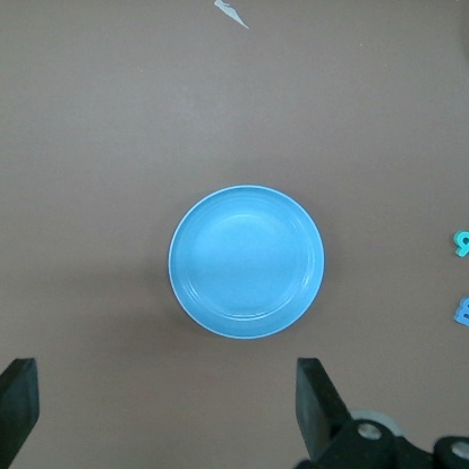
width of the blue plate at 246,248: 195 mm.
